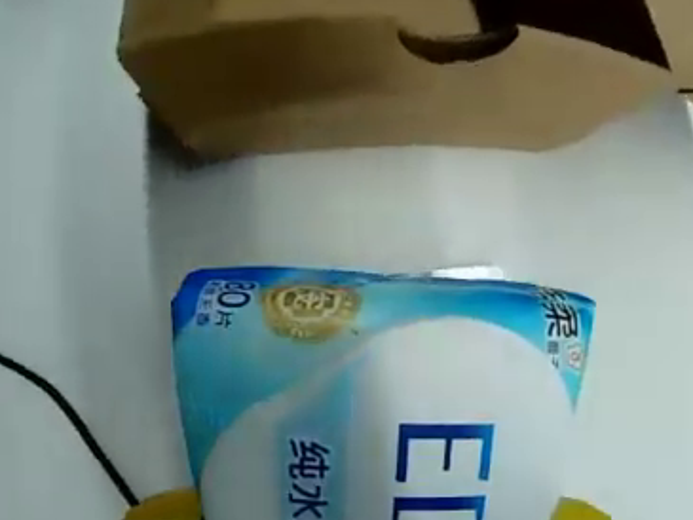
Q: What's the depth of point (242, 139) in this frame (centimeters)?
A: Around 13.6 centimeters.
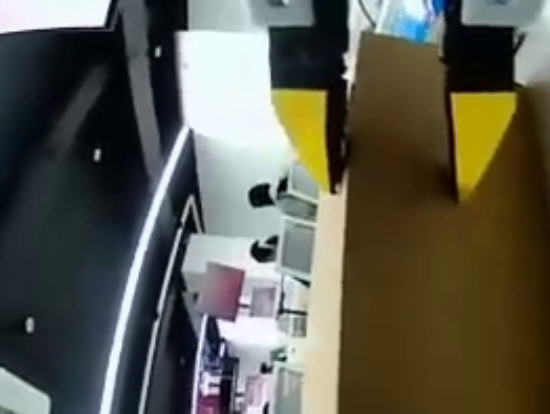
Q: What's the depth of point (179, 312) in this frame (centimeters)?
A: Around 507.6 centimeters.
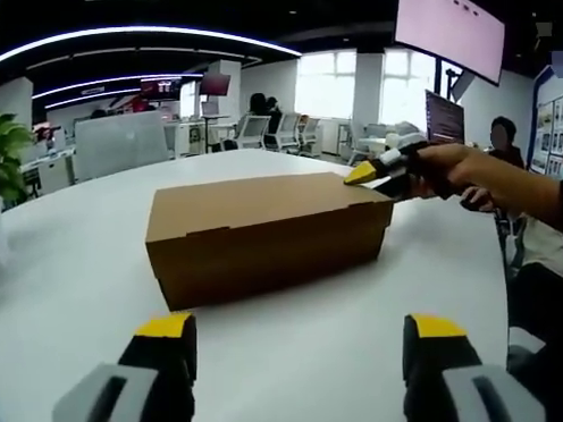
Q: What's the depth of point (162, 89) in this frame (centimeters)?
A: Around 281.3 centimeters.
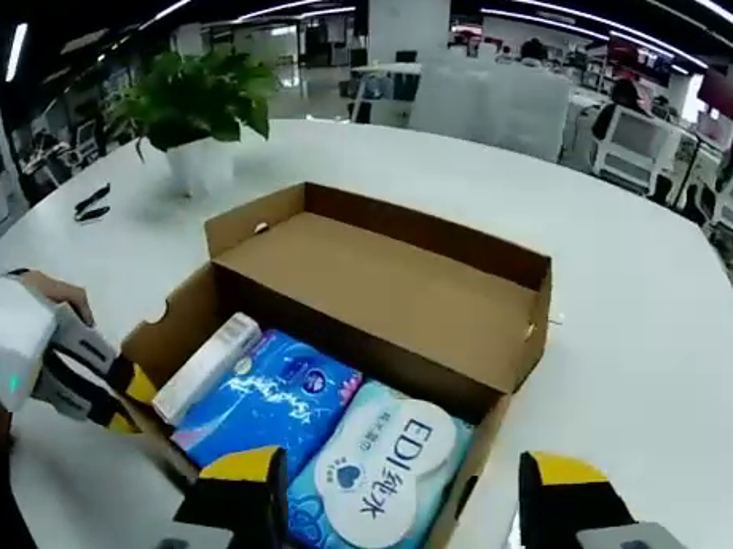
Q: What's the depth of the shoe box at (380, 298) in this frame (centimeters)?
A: Around 27.8 centimeters.
